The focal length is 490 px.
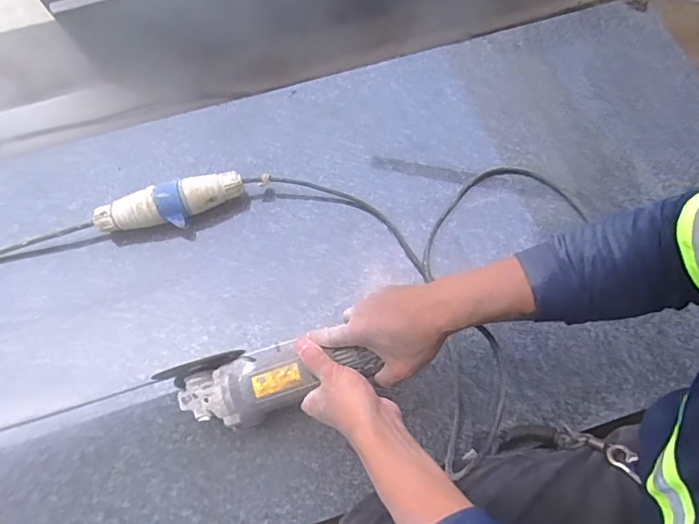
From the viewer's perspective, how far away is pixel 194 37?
0.89 metres

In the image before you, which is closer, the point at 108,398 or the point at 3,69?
the point at 108,398

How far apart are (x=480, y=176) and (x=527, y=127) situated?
0.12 meters

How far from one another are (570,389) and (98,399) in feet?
1.94

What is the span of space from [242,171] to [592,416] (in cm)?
57.3

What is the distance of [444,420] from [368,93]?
501 millimetres

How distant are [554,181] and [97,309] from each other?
26.09 inches

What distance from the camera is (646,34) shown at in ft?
2.68

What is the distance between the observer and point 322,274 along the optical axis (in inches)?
26.18

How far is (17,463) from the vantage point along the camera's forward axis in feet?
1.93

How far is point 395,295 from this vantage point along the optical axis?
47.7 cm

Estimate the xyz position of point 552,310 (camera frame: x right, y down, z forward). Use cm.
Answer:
(18.3, 4.3, 43.9)

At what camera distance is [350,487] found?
1.867 ft

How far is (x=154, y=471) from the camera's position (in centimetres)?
57.7

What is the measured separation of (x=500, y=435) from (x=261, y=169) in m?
0.48

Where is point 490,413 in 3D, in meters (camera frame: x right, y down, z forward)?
(0.173, 0.186, 0.599)

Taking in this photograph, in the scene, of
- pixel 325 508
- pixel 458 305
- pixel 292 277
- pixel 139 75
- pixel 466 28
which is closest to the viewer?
pixel 458 305

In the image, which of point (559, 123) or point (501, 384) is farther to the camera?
point (559, 123)

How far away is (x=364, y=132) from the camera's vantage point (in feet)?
2.46

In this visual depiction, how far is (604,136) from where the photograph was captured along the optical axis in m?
0.74

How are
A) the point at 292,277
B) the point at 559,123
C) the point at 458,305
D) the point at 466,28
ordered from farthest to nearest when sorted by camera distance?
the point at 466,28 → the point at 559,123 → the point at 292,277 → the point at 458,305

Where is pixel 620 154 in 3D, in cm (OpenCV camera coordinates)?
(40.4, -16.0, 73.0)
